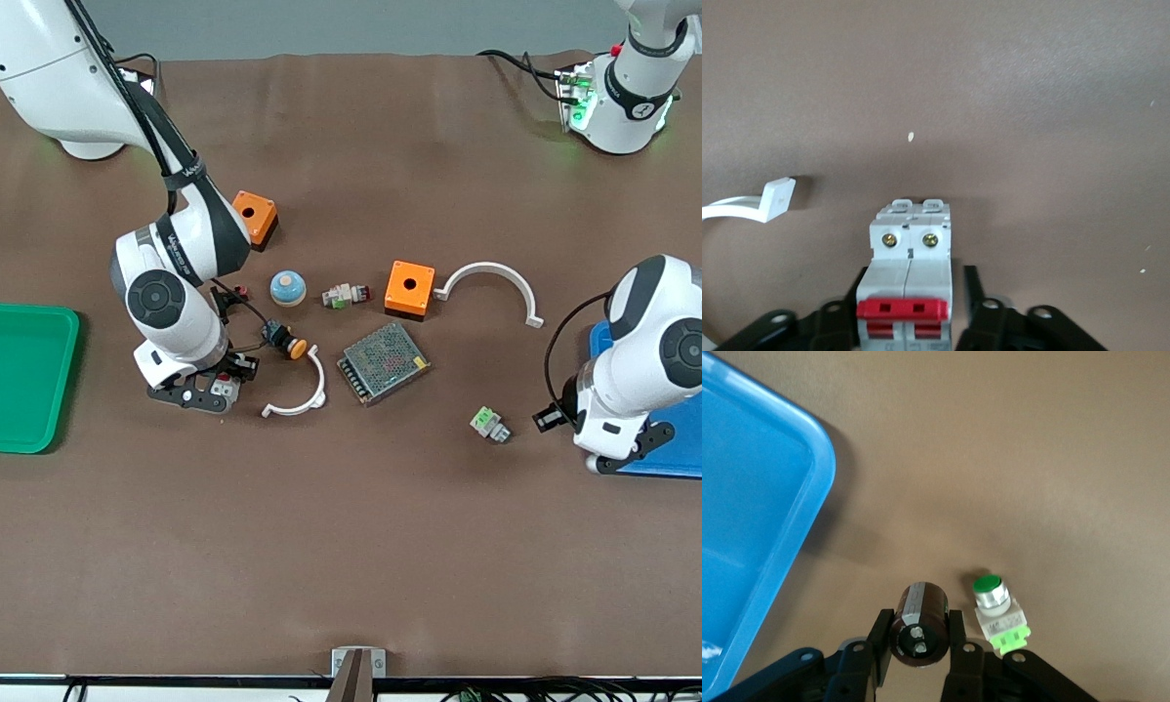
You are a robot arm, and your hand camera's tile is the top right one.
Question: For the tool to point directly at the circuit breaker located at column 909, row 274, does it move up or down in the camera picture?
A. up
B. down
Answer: A

